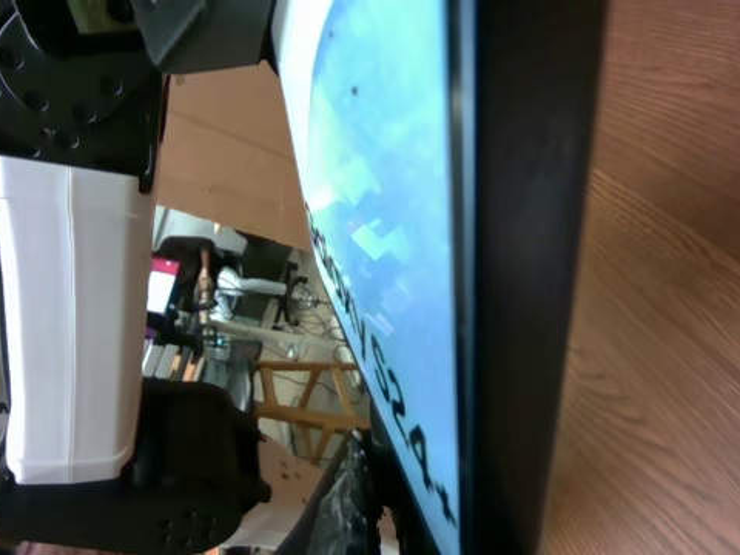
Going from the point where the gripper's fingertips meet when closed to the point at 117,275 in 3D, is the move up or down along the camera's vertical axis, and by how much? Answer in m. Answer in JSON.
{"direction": "up", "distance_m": 0.035}

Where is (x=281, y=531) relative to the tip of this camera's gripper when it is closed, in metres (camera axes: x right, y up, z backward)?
(-0.066, -0.139, -0.251)

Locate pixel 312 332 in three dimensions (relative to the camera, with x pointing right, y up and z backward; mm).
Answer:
(-364, -351, -3254)

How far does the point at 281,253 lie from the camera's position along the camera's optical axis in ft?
12.300

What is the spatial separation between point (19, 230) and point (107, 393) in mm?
93

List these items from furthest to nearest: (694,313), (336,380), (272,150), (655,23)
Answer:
(336,380)
(272,150)
(655,23)
(694,313)

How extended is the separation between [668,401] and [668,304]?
0.292 ft

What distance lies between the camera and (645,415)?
442 mm

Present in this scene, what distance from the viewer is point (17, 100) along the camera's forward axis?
169 mm

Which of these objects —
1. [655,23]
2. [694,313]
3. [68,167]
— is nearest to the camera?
[68,167]

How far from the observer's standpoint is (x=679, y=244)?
0.452 meters

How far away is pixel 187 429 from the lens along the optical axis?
12.65 inches

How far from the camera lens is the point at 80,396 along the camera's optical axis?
0.815 feet

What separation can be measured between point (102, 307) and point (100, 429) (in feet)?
0.243

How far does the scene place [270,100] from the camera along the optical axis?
0.743 metres

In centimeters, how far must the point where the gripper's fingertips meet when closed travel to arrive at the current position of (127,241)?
17.2

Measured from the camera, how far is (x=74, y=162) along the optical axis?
0.188 meters

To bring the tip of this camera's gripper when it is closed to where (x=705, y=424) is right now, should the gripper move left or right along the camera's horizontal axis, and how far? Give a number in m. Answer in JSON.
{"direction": "right", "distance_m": 0.272}

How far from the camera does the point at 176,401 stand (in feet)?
1.090

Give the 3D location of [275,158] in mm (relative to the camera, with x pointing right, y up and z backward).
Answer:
(-146, 186, -790)

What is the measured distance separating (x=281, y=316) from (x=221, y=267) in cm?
55.3

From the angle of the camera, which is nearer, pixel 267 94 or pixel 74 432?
pixel 74 432

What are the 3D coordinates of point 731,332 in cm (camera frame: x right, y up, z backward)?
(30.0, -4.6, -39.2)

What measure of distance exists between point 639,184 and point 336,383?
6.693ft

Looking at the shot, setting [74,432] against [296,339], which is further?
[296,339]

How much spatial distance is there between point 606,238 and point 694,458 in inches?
9.24

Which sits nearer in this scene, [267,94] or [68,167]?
[68,167]
